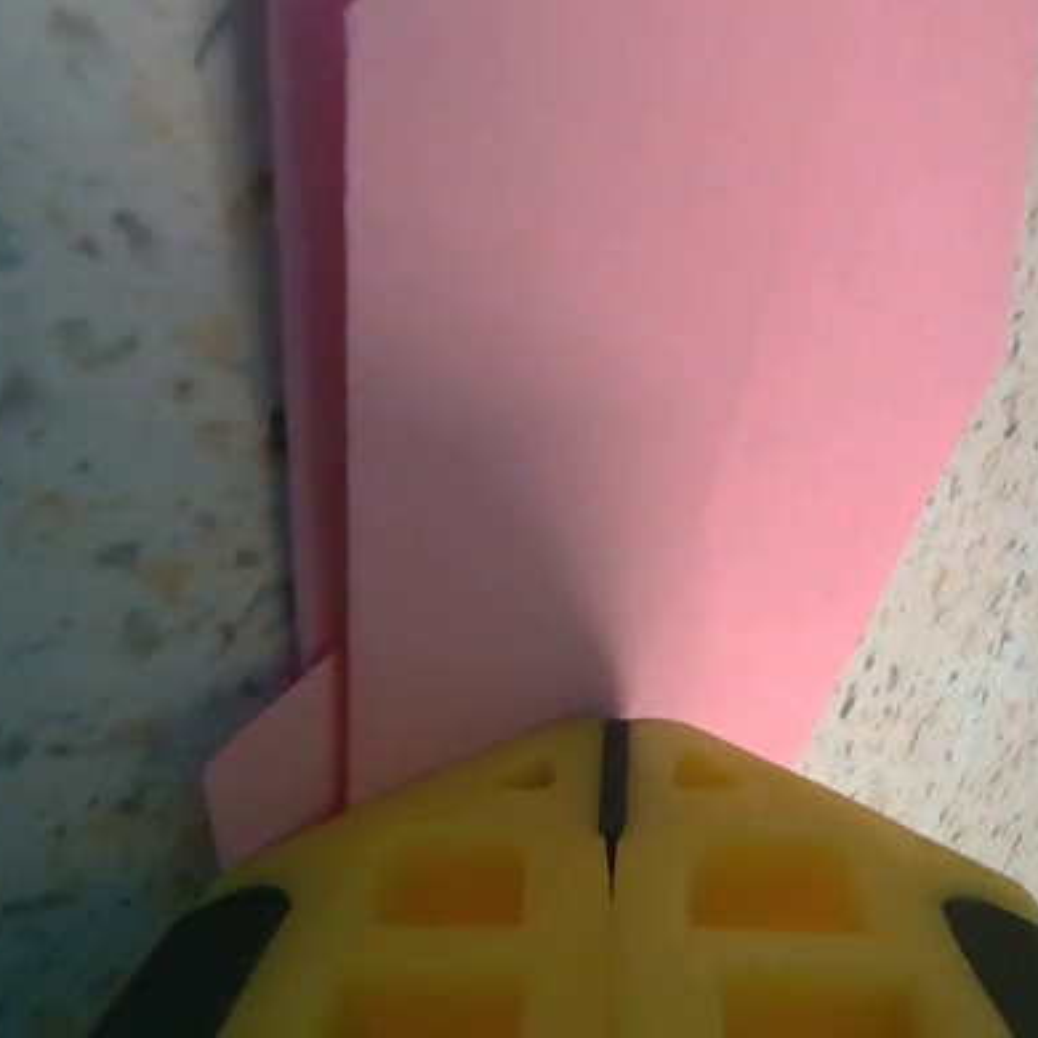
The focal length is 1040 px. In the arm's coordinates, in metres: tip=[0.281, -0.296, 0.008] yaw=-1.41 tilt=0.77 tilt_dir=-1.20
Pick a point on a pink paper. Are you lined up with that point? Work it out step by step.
Pink paper: at (695, 51)
Where the gripper would land if lowered straight down: (593, 765)
Gap right in the image ≈ 0.008 m
Gap up in the image ≈ 0.062 m
Image right, in the arm's axes = (cos(yaw), sin(yaw)) = (cos(-1.41), sin(-1.41)) = (0.160, -0.987)
Image up, in the arm's axes = (-sin(yaw), cos(yaw)) = (0.987, 0.160)
Move = gap right * image right + gap up * image up = 0.008 * (0.160, -0.987) + 0.062 * (0.987, 0.160) = (0.062, 0.002) m
New position = tip + move = (0.281, -0.296) + (0.062, 0.002) = (0.343, -0.294) m
Distance to move = sqrt(0.062^2 + 0.002^2) = 0.062 m
Lined up (within 0.02 m)? 0.062 >= 0.02, so no
